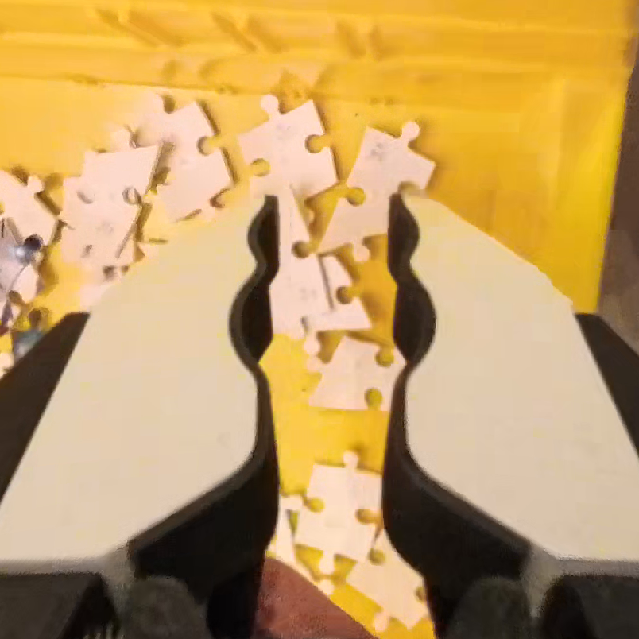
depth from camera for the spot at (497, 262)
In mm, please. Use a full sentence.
Measured from the camera, the spot at (497, 262) is 103 millimeters away.

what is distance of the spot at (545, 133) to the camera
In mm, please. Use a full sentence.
Looking through the camera, the spot at (545, 133) is about 136 millimeters away.

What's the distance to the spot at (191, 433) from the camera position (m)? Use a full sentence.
From the viewpoint of this photo, the spot at (191, 433) is 0.077 meters away.

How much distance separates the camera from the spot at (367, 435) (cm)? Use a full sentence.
The camera is separated from the spot at (367, 435) by 20.9 centimeters.

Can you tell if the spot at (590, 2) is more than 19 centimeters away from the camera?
No.

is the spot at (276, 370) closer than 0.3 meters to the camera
Yes.

